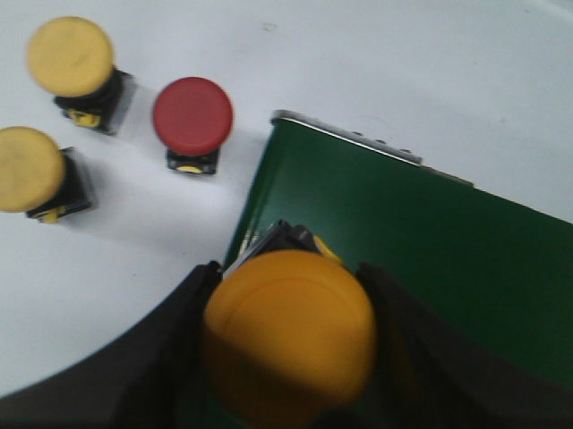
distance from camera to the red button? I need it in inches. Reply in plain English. The distance between the lens and the red button is 8.2 in.
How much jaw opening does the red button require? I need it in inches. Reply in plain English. The red button is roughly 1.5 in across.
